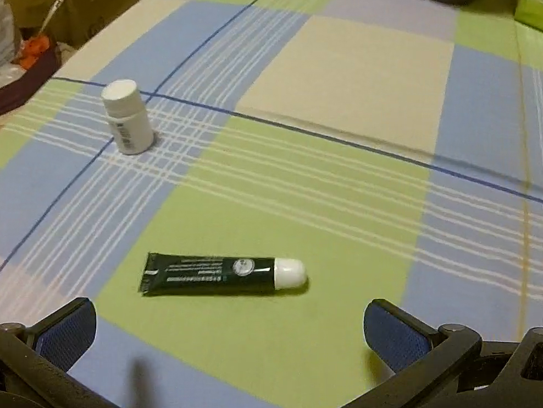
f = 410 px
Which way should the wrist camera pan, right or left, to bring the bottle at [127, 125] to the middle of the image?
Answer: Left
Is the list [the tube at [223, 274], the bottle at [127, 125]] already sorted by image x from smallest to largest, with x growing rightward?
Answer: No
Using top-left origin pixel coordinates, which of the bottle at [127, 125] or the tube at [223, 274] has the minimum vertical coordinate?
Answer: The bottle
